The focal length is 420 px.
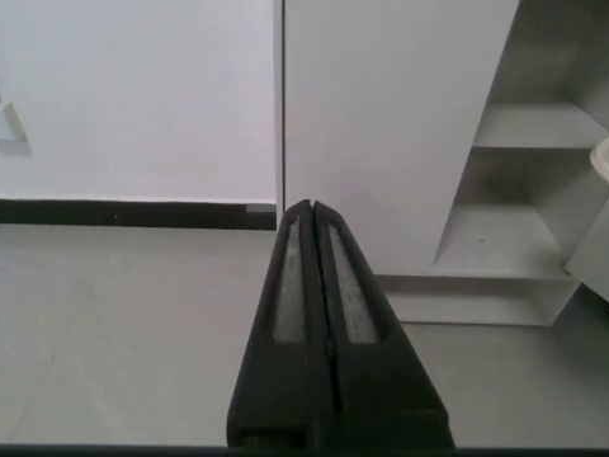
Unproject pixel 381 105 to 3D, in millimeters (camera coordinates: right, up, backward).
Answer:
(74, 122, -418)

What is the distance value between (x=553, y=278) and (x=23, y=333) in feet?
2.567

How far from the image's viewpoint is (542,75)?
625 mm

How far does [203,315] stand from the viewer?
65.3 centimetres

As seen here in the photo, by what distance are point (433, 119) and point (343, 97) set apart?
0.316 ft

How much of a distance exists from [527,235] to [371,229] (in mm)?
261

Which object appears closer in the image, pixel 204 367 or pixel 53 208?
pixel 204 367

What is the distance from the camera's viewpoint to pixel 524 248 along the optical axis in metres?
0.605

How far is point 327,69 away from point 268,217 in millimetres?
414

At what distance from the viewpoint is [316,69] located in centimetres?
39.2

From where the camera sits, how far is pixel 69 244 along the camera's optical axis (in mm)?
739

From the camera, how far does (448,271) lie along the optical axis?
1.889ft

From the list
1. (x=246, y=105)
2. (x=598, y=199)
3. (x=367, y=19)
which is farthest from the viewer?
(x=246, y=105)

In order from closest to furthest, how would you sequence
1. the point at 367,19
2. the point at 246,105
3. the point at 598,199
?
the point at 367,19 → the point at 598,199 → the point at 246,105

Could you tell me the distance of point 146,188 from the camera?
2.418 ft

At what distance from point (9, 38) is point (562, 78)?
0.807 m

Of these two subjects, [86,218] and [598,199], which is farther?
[86,218]

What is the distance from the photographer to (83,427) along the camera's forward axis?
521 mm

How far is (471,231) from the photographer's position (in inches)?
24.63

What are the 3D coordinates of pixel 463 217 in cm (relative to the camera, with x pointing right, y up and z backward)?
(23.9, 1.7, -64.7)

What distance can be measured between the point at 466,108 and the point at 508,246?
268 millimetres

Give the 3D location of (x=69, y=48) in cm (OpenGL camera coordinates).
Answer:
(-35.0, 26.7, -58.7)
